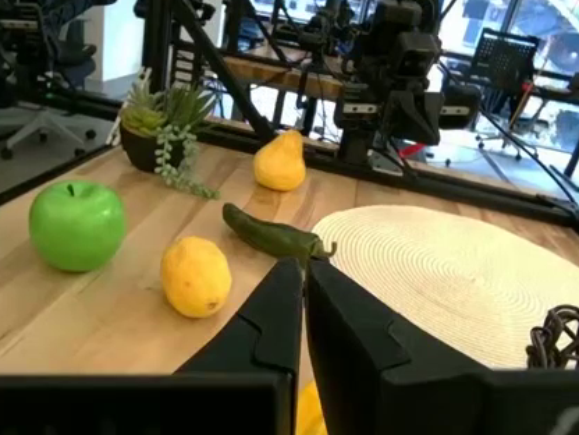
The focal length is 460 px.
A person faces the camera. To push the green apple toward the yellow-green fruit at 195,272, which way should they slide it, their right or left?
left
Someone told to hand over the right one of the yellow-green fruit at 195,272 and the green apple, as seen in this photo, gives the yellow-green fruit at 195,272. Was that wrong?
no
